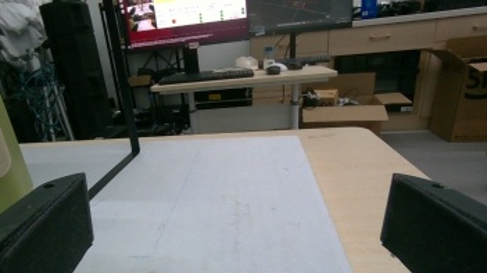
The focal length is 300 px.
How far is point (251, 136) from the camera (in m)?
0.419
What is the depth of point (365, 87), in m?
2.355
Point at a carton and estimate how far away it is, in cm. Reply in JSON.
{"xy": [466, 106], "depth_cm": 198.4}
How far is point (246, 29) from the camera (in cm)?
139.6
